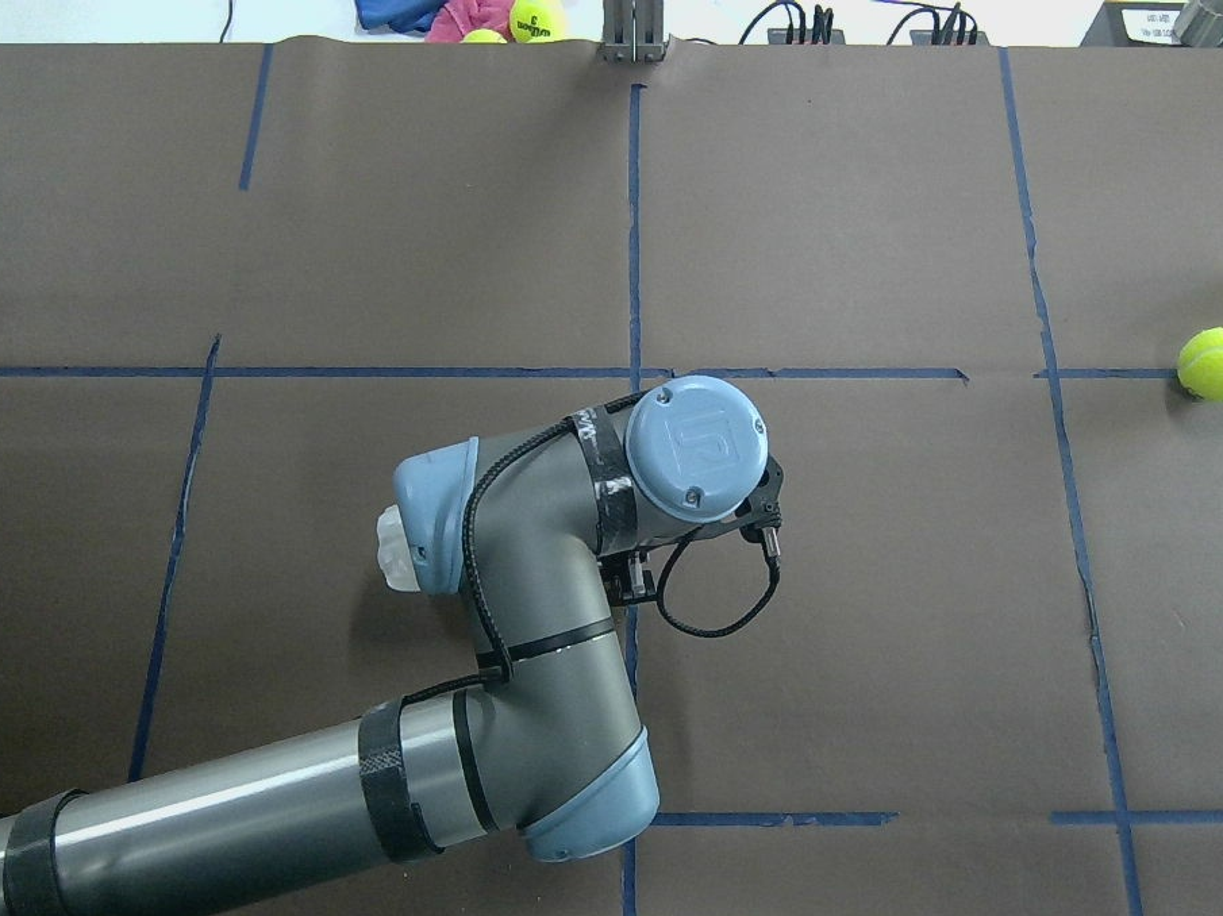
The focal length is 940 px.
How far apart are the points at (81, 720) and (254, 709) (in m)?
0.140
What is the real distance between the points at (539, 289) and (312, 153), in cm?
29.0
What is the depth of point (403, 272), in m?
0.934
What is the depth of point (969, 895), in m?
0.738
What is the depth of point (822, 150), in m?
0.988
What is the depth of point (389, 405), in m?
0.885
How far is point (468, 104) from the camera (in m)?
1.014
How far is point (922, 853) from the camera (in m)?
0.751
